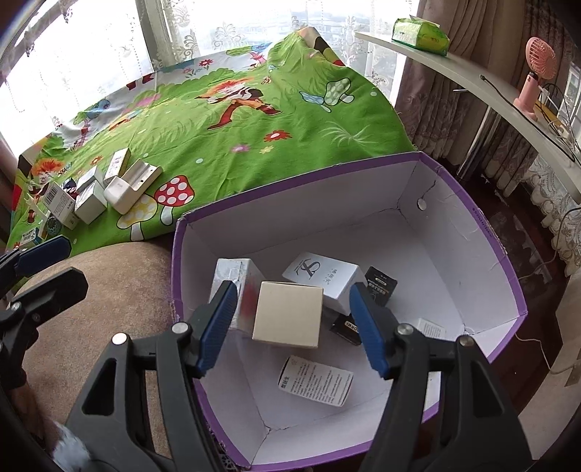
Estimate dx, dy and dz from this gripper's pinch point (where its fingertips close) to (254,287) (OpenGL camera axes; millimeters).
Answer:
(-38, -20, -68)

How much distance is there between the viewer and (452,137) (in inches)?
35.07

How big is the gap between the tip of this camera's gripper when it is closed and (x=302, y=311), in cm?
4.7

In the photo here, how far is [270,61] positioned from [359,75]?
25.0cm

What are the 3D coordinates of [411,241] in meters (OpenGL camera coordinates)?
(0.174, -0.023, -0.298)

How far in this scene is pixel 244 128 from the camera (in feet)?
0.98

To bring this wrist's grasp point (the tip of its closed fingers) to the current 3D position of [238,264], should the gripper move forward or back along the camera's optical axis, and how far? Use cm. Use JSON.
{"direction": "forward", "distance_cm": 6.6}

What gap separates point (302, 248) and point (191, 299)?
160 mm

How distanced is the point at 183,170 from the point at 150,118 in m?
0.28

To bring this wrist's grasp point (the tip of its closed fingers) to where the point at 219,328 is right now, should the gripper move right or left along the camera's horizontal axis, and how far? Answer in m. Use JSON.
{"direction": "left", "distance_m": 0.033}

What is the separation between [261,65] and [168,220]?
1.582 feet

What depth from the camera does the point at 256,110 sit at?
13.09 inches

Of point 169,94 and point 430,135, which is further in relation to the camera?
point 430,135

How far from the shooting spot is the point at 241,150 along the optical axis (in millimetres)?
266

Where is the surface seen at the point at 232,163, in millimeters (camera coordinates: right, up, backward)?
(-73, 73, -249)

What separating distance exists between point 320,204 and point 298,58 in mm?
338

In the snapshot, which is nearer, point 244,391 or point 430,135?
point 244,391

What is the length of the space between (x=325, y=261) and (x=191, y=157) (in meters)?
0.22

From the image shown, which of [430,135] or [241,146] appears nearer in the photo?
[241,146]

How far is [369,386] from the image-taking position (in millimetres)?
196

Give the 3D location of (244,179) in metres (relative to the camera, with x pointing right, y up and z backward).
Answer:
(-0.053, 0.050, -0.233)

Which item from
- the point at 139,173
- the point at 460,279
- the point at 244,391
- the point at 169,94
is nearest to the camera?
the point at 244,391

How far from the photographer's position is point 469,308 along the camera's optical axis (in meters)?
0.21

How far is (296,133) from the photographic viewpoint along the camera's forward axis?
28.2 cm

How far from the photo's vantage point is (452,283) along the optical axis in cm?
24.2

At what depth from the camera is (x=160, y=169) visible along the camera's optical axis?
24.4 centimetres

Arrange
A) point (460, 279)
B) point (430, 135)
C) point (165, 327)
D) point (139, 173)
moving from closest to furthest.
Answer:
point (165, 327), point (460, 279), point (139, 173), point (430, 135)
